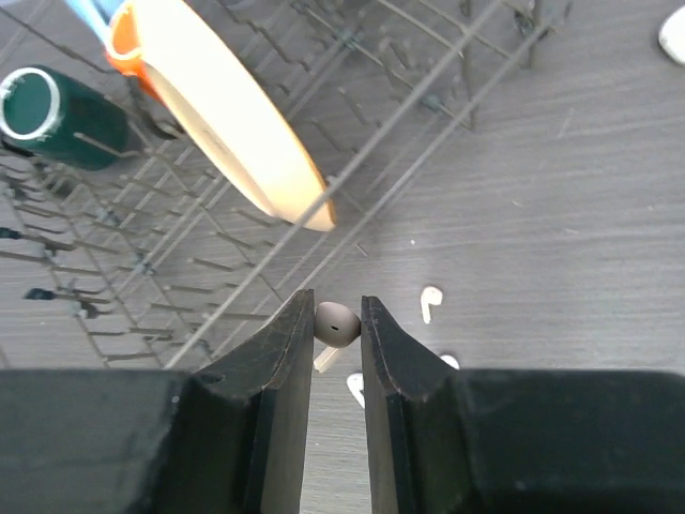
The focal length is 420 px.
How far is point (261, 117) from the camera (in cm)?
22.1
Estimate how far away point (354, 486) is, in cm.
36.2
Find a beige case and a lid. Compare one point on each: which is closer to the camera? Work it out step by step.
Beige case: at (212, 95), depth ~ 22.4 cm
Lid: at (29, 93), depth ~ 39.5 cm
Comparison: 22.4 < 39.5
Answer: beige case
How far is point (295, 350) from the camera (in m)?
0.094
